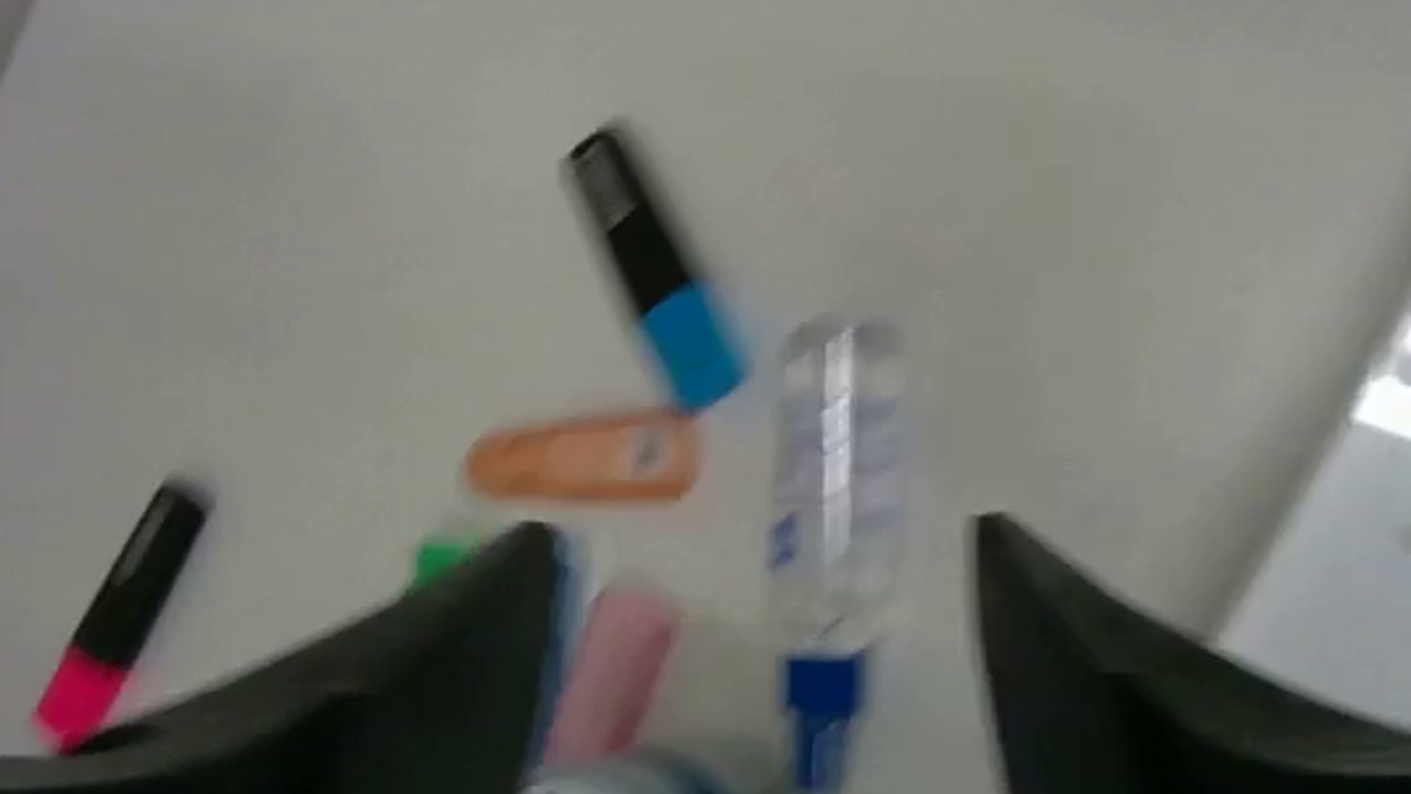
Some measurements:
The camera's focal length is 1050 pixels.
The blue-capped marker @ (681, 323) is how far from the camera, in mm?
It's 322 mm away.
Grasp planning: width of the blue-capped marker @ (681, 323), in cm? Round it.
2 cm
